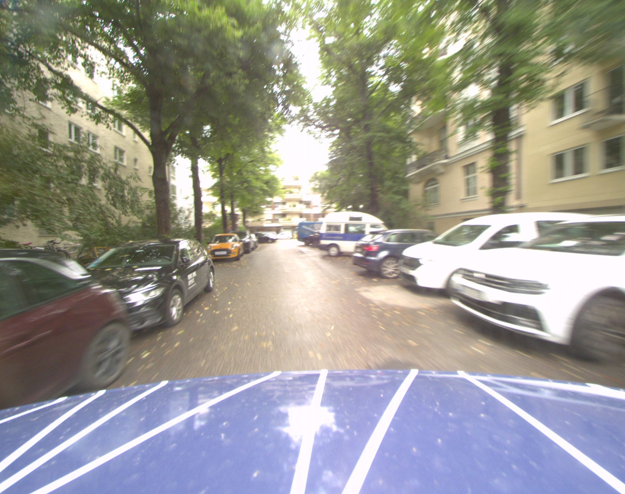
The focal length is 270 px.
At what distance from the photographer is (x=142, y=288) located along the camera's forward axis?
4.13 m

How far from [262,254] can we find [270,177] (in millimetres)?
19909

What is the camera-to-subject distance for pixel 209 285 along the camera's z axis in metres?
7.02

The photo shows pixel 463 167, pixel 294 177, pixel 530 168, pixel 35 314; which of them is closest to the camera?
pixel 35 314

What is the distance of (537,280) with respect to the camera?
10.1 feet

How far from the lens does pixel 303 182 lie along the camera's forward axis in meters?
56.0

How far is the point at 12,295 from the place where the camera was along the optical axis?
2.20 metres

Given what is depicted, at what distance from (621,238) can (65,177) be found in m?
10.7

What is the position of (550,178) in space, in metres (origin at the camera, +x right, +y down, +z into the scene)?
(11.64, -3.34, 12.36)

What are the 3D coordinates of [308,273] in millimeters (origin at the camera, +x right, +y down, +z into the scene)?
(-142, 952, 9622)

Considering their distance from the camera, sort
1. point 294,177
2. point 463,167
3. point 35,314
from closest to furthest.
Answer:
1. point 35,314
2. point 463,167
3. point 294,177

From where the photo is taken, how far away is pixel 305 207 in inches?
2207

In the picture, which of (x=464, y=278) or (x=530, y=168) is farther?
(x=530, y=168)

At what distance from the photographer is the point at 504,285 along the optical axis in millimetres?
3167

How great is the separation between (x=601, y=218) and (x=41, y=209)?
18.3 meters

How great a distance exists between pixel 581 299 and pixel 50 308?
16.5 feet

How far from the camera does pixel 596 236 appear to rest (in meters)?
3.53

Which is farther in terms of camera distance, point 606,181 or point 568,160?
point 568,160

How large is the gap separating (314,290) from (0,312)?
219 inches

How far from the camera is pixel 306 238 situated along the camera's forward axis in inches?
1033

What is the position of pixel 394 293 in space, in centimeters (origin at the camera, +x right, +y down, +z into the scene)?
(206, 115, 661)

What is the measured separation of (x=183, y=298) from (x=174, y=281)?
1.19 feet

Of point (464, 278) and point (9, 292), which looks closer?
point (9, 292)
